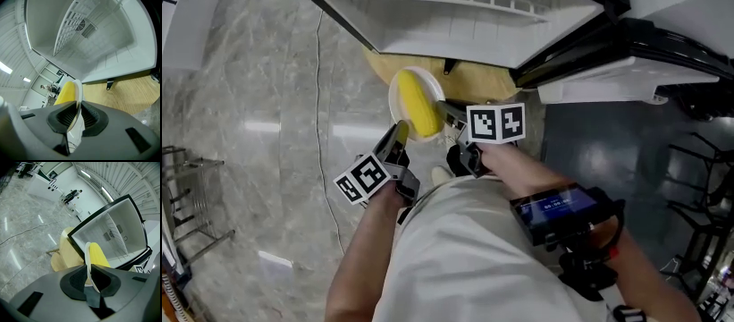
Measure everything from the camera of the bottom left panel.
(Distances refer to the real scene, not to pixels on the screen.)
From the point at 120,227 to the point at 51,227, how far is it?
4.594ft

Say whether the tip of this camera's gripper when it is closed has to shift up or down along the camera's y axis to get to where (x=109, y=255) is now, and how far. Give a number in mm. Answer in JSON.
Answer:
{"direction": "down", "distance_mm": 92}

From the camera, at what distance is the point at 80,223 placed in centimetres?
25.3

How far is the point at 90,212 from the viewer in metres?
3.128

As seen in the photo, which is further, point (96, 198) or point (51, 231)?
point (96, 198)

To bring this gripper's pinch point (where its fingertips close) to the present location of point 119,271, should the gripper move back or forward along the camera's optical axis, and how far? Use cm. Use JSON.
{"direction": "back", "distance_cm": 5.4}

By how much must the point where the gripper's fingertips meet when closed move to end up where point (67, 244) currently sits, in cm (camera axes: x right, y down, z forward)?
(-10.5, -3.4, 19.8)

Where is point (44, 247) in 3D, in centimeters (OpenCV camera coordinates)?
(-66.3, 10.0, 79.9)

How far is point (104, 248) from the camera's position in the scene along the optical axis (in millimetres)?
451

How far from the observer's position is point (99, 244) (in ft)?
1.505

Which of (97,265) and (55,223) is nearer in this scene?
(97,265)

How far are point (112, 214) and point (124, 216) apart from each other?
0.353 ft

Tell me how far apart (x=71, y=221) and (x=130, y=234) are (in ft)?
7.970

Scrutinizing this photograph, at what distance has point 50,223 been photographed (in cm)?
116.4

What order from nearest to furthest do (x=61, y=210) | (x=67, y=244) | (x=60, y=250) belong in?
1. (x=60, y=250)
2. (x=67, y=244)
3. (x=61, y=210)

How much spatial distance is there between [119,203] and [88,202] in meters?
3.999

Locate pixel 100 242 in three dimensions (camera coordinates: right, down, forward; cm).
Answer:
(21.1, 0.5, 45.0)

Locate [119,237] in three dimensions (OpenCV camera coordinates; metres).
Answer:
(0.274, -0.031, 0.265)

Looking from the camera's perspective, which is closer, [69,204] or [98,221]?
[98,221]

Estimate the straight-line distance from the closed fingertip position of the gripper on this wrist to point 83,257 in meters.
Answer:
0.237

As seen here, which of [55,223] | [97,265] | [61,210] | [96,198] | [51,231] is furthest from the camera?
[96,198]

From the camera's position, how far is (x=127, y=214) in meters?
0.195

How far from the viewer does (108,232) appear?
394 mm

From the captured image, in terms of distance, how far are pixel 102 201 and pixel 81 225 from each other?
415.7 centimetres

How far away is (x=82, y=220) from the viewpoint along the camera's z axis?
3462 millimetres

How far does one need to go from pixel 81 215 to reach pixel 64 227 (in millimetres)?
2453

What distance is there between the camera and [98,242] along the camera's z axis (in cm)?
45.5
